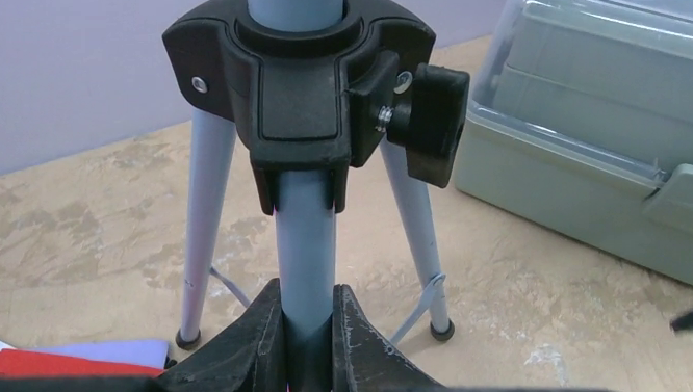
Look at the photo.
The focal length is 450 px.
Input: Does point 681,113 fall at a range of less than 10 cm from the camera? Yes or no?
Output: No.
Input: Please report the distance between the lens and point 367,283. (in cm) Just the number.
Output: 40.9
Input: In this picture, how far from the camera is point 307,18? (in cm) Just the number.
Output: 9.1
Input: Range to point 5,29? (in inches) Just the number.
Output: 15.7
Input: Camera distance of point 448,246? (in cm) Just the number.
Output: 43.7
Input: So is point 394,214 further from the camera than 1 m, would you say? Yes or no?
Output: No.
